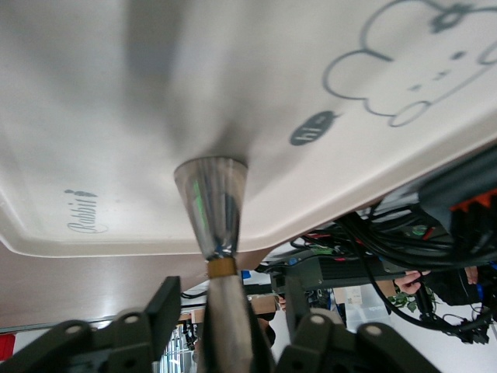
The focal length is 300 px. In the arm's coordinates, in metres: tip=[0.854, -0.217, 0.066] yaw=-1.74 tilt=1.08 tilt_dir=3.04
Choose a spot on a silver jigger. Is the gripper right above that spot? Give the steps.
Silver jigger: pixel (211, 206)
Spot straight below the gripper: (219, 189)
Gap right in the image ≈ -0.002 m
Gap up in the image ≈ 0.036 m (as if seen from straight overhead; perspective puts the point's pixel below the landing spot)
Image right, in the arm's axes = (cos(yaw), sin(yaw)) = (cos(-1.74), sin(-1.74)) = (-0.168, -0.986)
Image up, in the arm's axes = (-sin(yaw), cos(yaw)) = (0.986, -0.168)
Move = gap right × image right + gap up × image up = -0.002 × (-0.168, -0.986) + 0.036 × (0.986, -0.168) = (0.036, -0.004) m
Target = tip + move = (0.854, -0.217) + (0.036, -0.004) = (0.890, -0.221) m
Length of the move = √(0.036² + (-0.004)²) = 0.036 m
Lined up (within 0.02 m)? 0.036 ≥ 0.02, so no
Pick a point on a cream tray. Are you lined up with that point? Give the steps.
Cream tray: pixel (116, 116)
Spot straight below the gripper: (219, 189)
Gap right in the image ≈ -0.030 m
Gap up in the image ≈ 0.083 m
Image right, in the arm's axes = (cos(yaw), sin(yaw)) = (cos(-1.74), sin(-1.74)) = (-0.168, -0.986)
Image up, in the arm's axes = (-sin(yaw), cos(yaw)) = (0.986, -0.168)
Move = gap right × image right + gap up × image up = -0.030 × (-0.168, -0.986) + 0.083 × (0.986, -0.168) = (0.087, 0.016) m
Target = tip + move = (0.854, -0.217) + (0.087, 0.016) = (0.941, -0.201) m
Length of the move = √(0.087² + 0.016²) = 0.088 m
Lined up (within 0.02 m)? 0.088 ≥ 0.02, so no
